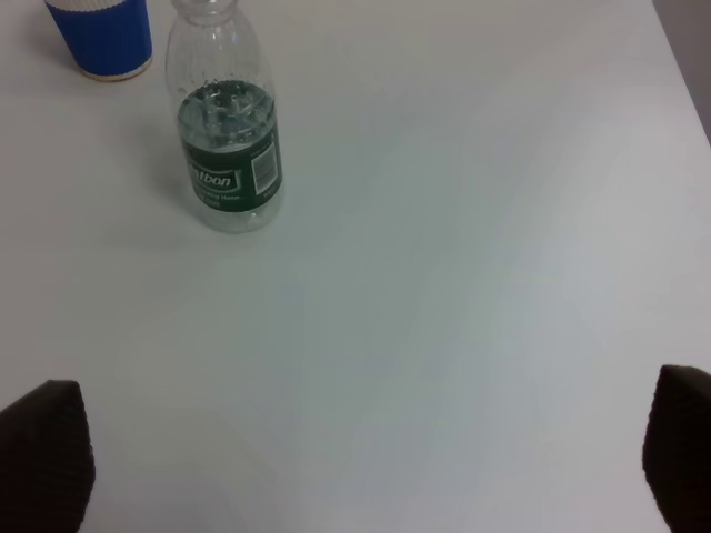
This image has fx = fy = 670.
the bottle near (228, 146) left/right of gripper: left
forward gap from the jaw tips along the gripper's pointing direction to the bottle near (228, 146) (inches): 11.0
